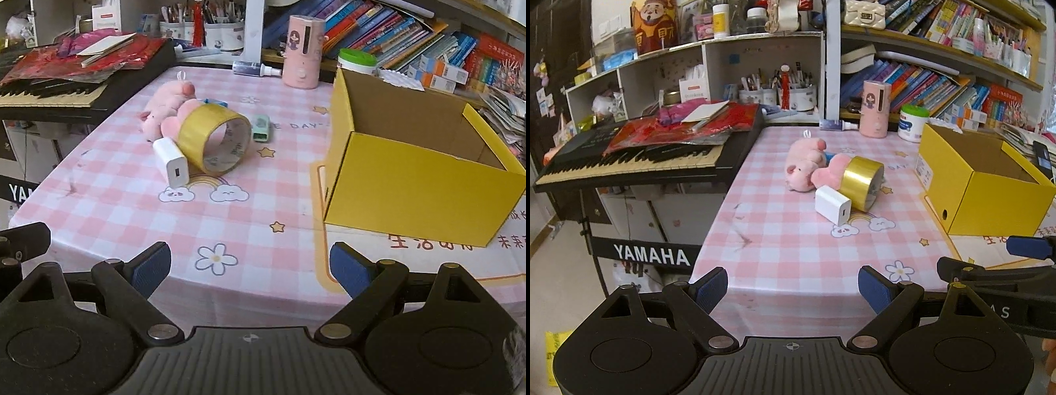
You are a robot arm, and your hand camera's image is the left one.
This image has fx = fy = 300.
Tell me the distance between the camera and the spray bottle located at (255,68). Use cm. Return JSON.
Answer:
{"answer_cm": 67.1}
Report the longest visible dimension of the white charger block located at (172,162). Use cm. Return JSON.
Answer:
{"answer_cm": 6.6}
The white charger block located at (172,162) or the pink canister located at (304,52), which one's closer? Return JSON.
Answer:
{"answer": "white charger block"}
